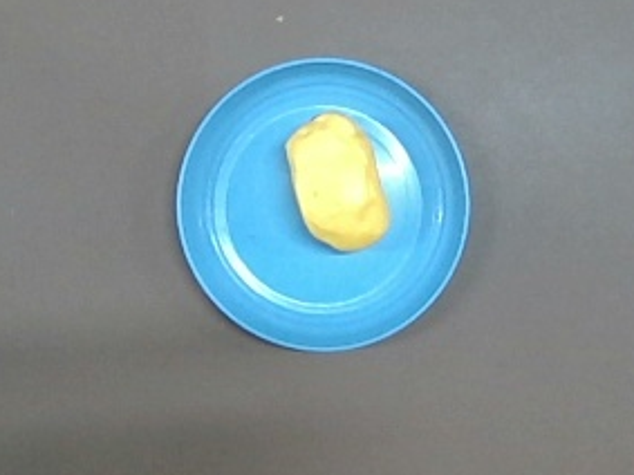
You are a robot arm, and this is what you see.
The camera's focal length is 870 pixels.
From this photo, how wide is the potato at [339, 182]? 5.9cm.
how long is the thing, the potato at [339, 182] 9.2cm.
